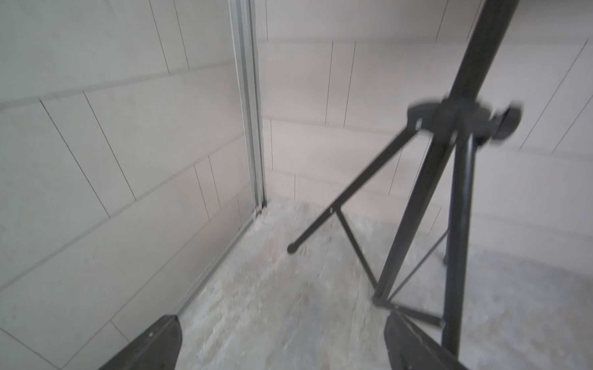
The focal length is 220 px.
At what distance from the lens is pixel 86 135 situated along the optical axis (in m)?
0.22

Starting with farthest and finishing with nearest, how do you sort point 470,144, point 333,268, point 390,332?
point 333,268 > point 470,144 > point 390,332

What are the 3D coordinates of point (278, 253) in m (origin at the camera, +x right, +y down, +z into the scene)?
(-0.036, 0.123, 0.415)

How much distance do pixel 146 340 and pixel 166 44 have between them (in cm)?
31.5

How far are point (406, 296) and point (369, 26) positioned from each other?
41.6cm

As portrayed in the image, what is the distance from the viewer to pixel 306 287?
35.7 centimetres

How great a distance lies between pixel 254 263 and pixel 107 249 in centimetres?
21.7

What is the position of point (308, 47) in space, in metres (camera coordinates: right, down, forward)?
(0.019, -0.234, 0.419)

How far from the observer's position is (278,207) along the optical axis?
20.75 inches

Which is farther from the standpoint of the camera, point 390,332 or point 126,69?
point 126,69

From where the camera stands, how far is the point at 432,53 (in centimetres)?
38.1

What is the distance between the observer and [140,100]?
262mm

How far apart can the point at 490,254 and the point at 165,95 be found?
58.7 centimetres

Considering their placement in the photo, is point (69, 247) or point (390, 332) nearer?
point (390, 332)

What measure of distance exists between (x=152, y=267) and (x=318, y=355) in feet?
0.87

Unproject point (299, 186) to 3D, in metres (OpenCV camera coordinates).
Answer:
(0.005, 0.005, 0.547)

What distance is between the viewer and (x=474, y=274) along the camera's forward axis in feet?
1.25

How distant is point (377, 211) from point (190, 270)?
15.70 inches

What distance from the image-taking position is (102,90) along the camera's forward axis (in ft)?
0.74

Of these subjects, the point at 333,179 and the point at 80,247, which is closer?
the point at 80,247

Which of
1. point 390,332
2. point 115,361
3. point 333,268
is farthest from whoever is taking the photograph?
point 333,268

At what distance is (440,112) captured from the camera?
0.721 feet

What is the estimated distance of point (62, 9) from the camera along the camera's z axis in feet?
0.62
